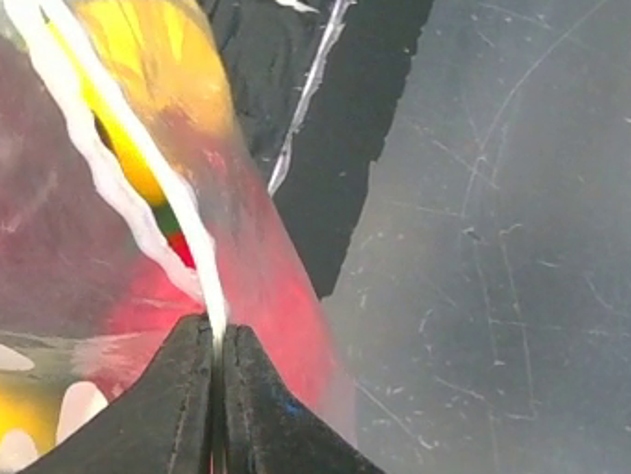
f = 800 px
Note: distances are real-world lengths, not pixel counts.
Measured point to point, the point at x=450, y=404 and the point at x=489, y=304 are 64 mm apart.
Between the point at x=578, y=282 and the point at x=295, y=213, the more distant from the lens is the point at x=578, y=282.
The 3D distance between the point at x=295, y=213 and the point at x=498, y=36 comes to 170 mm.
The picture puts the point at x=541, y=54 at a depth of 507 mm.
